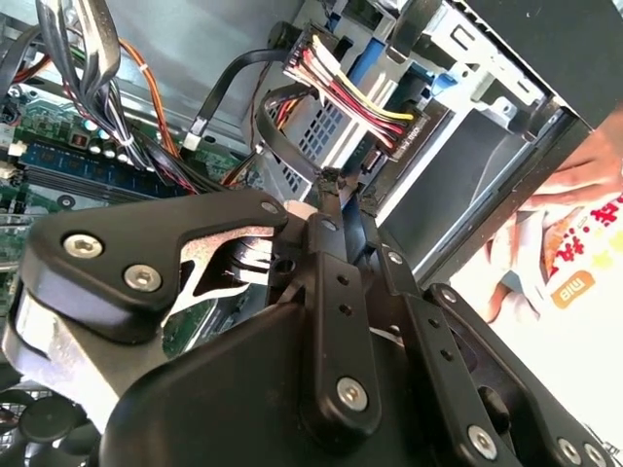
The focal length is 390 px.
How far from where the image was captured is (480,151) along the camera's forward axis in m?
0.23

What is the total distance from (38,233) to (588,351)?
0.74 m

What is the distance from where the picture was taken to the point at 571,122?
186 mm

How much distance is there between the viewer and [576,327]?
591 mm

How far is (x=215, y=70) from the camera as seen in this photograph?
0.931 ft

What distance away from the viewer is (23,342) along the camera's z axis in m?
0.07

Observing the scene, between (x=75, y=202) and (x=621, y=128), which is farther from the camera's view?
(x=621, y=128)

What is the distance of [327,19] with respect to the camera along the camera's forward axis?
238 millimetres

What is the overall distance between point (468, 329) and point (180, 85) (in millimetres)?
262

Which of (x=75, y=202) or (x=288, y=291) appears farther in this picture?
(x=75, y=202)

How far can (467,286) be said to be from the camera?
0.52 meters

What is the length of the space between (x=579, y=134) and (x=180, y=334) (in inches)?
12.96

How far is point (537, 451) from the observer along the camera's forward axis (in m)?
0.08

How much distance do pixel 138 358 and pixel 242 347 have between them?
0.02 meters

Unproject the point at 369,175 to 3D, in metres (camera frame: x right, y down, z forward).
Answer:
(0.030, -0.028, 0.193)

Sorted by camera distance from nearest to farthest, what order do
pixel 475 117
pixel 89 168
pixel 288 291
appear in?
pixel 288 291 < pixel 475 117 < pixel 89 168

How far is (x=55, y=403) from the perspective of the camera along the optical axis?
0.31m

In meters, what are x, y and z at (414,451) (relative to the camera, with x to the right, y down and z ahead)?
(0.018, 0.038, 0.067)

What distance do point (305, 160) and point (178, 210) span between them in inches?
3.06

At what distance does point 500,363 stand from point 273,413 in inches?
2.50

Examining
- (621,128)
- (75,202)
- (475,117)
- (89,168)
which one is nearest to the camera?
(475,117)

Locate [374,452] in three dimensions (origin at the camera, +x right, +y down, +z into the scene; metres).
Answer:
(0.011, 0.037, 0.063)

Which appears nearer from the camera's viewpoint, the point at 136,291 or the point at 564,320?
the point at 136,291
